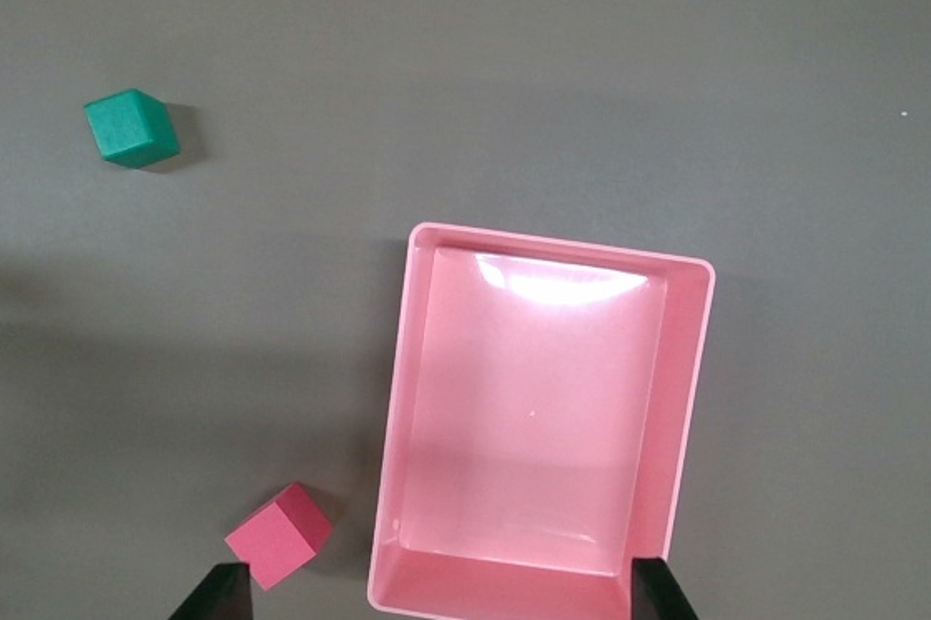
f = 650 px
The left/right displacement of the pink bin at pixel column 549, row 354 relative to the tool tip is 7.6 cm right.
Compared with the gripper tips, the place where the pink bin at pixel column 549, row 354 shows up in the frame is higher.
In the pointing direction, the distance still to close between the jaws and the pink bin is 44.2 cm.
